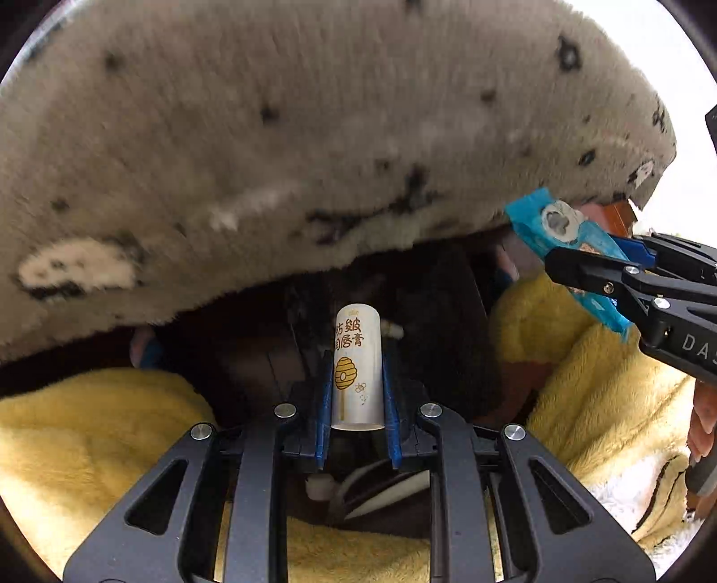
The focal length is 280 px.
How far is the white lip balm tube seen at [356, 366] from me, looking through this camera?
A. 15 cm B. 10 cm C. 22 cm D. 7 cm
B. 10 cm
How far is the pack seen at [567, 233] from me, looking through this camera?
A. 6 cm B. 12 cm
B. 12 cm
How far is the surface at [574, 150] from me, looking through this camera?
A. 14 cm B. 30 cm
A. 14 cm
